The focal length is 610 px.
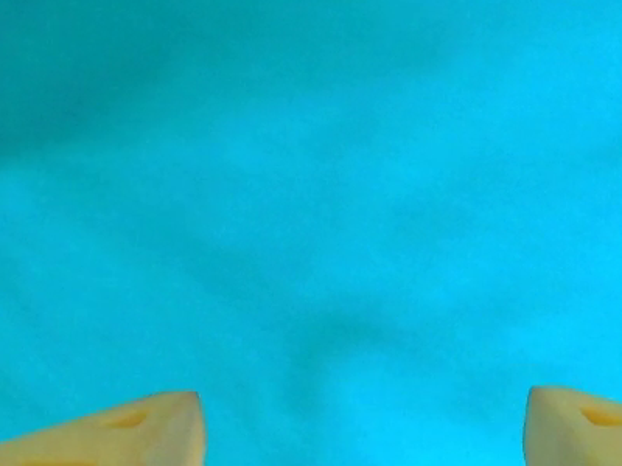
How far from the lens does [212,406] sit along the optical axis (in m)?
0.155

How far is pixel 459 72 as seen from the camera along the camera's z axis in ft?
0.475

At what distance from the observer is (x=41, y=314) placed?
0.473ft

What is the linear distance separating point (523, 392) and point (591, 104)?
0.079m

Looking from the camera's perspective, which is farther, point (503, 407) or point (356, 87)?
point (503, 407)

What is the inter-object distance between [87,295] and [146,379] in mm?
25

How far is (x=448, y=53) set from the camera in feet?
0.471

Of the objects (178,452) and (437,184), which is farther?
(437,184)

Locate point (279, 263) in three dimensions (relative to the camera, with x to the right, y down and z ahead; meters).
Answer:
(-0.007, 0.007, 0.149)

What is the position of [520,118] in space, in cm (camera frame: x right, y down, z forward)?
(5.3, -2.9, 14.9)

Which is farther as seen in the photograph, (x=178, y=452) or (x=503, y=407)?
(x=503, y=407)

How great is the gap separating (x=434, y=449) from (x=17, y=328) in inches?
4.26

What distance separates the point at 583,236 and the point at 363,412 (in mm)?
74

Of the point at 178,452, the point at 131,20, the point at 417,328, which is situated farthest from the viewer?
the point at 417,328

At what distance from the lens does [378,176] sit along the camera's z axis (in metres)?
0.148

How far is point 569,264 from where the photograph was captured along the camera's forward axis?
0.522ft

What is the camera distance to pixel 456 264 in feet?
0.507

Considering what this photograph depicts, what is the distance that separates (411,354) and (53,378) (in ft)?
0.283

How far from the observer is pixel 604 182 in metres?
0.155

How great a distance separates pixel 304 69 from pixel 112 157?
4.7 cm

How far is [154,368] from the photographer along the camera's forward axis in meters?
0.151

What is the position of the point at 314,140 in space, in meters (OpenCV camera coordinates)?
(0.001, -0.022, 0.144)

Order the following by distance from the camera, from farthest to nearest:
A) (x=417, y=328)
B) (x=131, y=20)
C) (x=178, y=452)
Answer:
(x=417, y=328) > (x=131, y=20) > (x=178, y=452)
